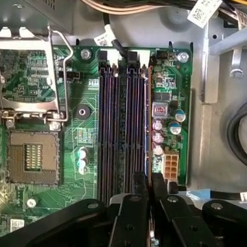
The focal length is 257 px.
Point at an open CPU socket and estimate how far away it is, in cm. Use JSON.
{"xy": [33, 156], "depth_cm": 19.8}
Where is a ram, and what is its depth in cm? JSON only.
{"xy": [148, 125], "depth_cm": 18.8}
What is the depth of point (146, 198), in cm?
11.9
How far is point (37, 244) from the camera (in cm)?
8.0
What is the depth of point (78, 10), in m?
0.200
